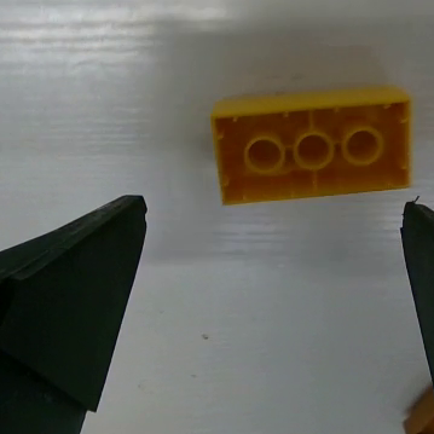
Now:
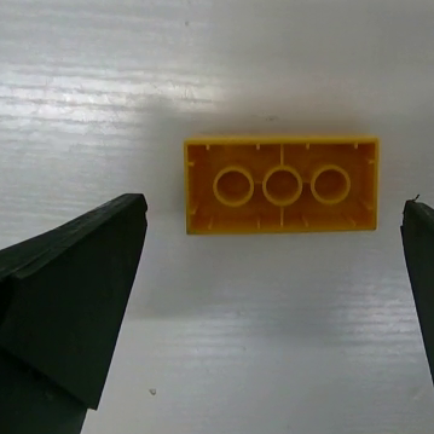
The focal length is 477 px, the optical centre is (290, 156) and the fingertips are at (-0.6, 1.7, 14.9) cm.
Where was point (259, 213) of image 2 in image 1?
[292, 179]
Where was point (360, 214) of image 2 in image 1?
[394, 173]
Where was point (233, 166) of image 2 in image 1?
[263, 135]
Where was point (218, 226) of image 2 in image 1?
[252, 196]
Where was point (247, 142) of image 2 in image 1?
[275, 111]
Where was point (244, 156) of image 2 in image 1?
[273, 123]
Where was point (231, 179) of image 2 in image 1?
[261, 147]
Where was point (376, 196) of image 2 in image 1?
[409, 154]
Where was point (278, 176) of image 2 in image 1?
[309, 141]
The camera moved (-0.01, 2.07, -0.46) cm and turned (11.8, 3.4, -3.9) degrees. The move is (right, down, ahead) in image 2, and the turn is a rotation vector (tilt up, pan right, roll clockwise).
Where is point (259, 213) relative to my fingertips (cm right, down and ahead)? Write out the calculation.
Match in image 1: (292, 179)
Lens distortion: small
Corrected for the turn = (292, 179) rotated by (-11.8, -3.4, 3.9) degrees = (258, 279)
Shift in y = 279 - 213 = 66 px
Pixels from centre = 279 - 156 = 123 px
Depth = (focal length * move down - pixels from centre * move ahead) / shift = (477 * 2.07 - 123 * (-0.46)) / 66 = (987.39 - (-56.58)) / 66 = 1043.97 / 66 = 15.8 cm
Right of the camera = (x - centre x) * depth / focal length = (259 - 290) * 15.8 / 477 = -1.0 cm
Down from the camera = (y - centre y) * depth / focal length = (213 - 156) * 15.8 / 477 = 1.9 cm
Offset = (right, down, depth) - fingertips = (-1.0, 1.9, 15.8) - (-0.6, 1.7, 14.9) = (-0.4, 0.2, 0.9) cm
Between the fingers? yes
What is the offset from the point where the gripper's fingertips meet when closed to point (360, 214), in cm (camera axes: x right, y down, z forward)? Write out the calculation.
Match in image 1: (394, 173)
Lens distortion: small
Corrected for the turn = (394, 173) rotated by (-11.8, -3.4, 3.9) degrees = (363, 279)
Shift in y = 279 - 214 = 65 px
Pixels from centre = 279 - 156 = 123 px
Depth = (focal length * move down - pixels from centre * move ahead) / shift = (477 * 2.07 - 123 * (-0.46)) / 65 = (987.39 - (-56.58)) / 65 = 1043.97 / 65 = 16.1 cm
Right of the camera = (x - centre x) * depth / focal length = (360 - 290) * 16.1 / 477 = 2.4 cm
Down from the camera = (y - centre y) * depth / focal length = (214 - 156) * 16.1 / 477 = 2.0 cm
Offset = (right, down, depth) - fingertips = (2.4, 2.0, 16.1) - (-0.6, 1.7, 14.9) = (3.0, 0.3, 1.2) cm
Between the fingers? maybe
